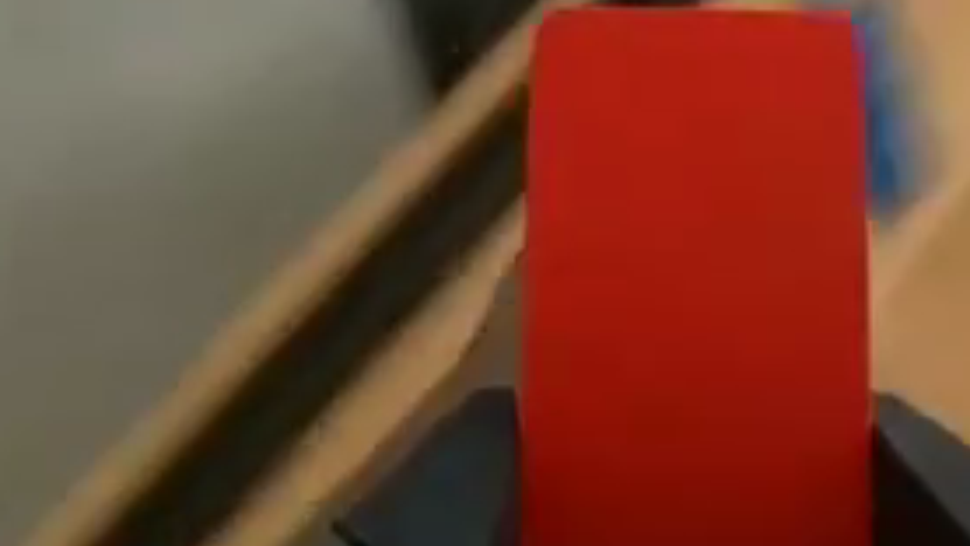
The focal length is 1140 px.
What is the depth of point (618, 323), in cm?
9.4
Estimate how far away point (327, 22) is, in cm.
134.4
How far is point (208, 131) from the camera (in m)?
1.30
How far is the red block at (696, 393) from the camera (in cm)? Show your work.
Actual size ≈ 2.8 cm
Edge pixels: (523, 393), (866, 393)
Size in pixels = 866 - 523 = 343 px
Depth = focal length × actual size / size in pixels = 1140 × 2.8 / 343 = 9.3 cm
